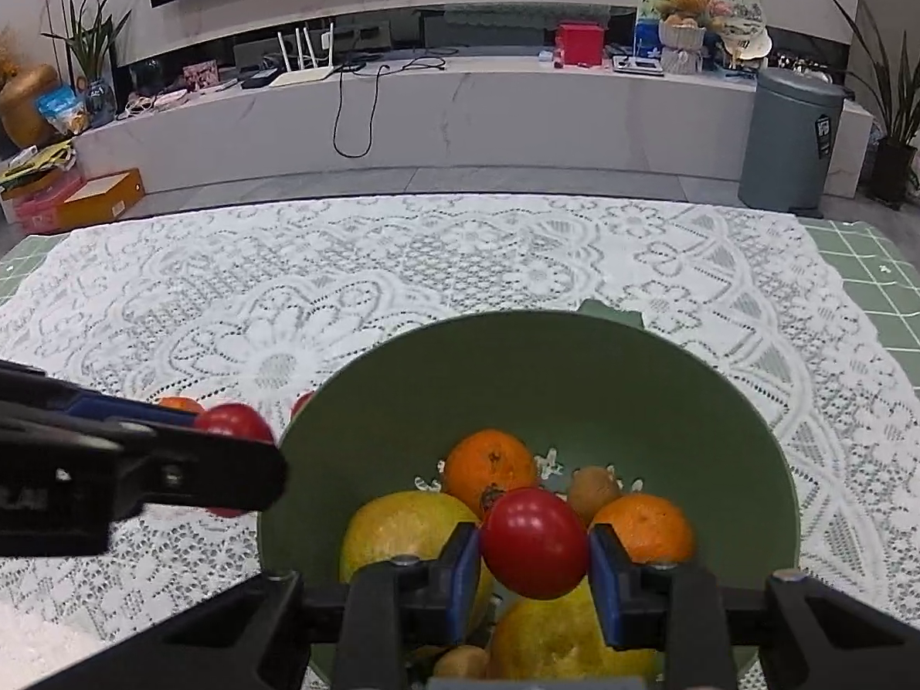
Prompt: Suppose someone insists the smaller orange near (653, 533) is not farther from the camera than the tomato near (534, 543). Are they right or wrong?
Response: wrong

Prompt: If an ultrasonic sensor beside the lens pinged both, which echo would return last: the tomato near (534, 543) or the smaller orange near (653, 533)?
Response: the smaller orange

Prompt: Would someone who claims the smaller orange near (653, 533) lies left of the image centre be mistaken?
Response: yes

